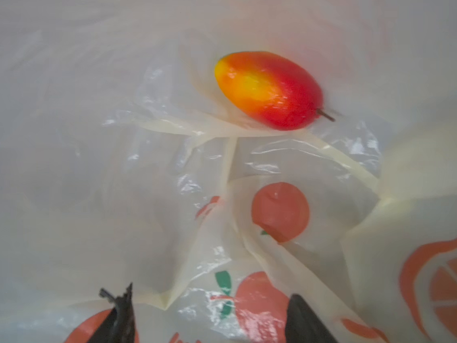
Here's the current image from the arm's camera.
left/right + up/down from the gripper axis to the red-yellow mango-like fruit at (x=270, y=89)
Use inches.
It's 1.8 in to the right and 1.4 in up in the gripper's frame.
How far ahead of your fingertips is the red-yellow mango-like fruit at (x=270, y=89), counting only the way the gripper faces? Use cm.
Roughly 15.0 cm.
